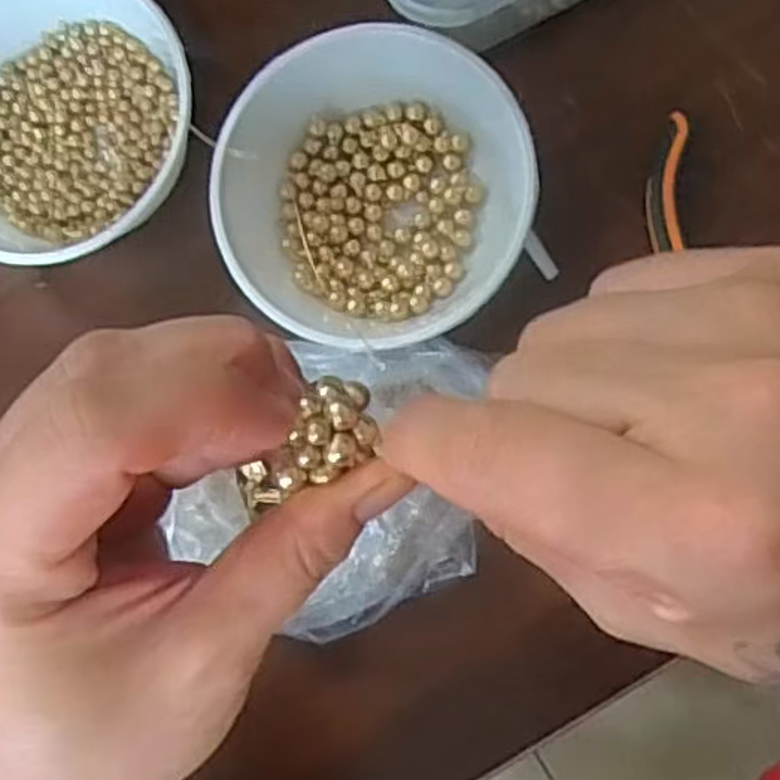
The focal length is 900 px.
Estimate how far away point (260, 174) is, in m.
0.314
